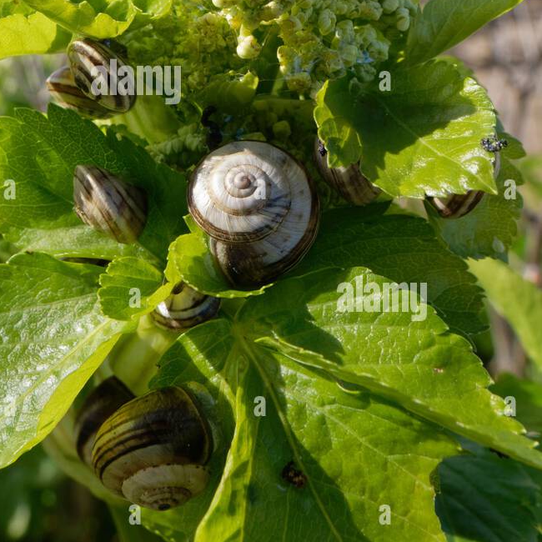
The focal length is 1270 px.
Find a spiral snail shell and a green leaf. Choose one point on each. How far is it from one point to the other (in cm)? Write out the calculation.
Spiral snail shell: at (253, 210), depth ≈ 16.6 cm
Green leaf: at (318, 503), depth ≈ 17.4 cm
Offset in the image plane ≈ 4.2 cm
Depth offset = 17.4 - 16.6 = 0.8 cm
Distance = sqrt(offset in the image plane^2 + depth offset^2) = sqrt(4.2^2 + 0.8^2) = 4.3 cm
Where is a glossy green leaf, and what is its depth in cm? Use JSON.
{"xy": [0, 375], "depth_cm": 17.6}
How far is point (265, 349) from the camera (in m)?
0.179
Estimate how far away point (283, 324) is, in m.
0.175
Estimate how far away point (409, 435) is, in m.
0.170
